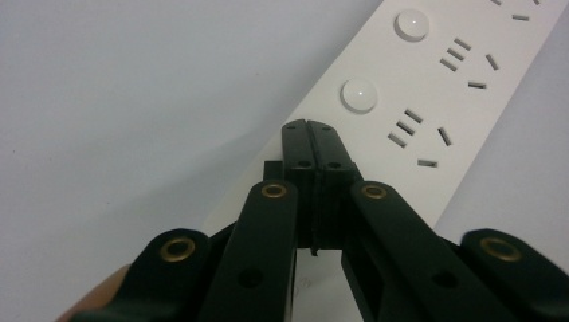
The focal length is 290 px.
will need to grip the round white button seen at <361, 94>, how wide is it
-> 1.6 cm.
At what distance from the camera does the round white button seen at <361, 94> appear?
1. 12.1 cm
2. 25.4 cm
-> 1.
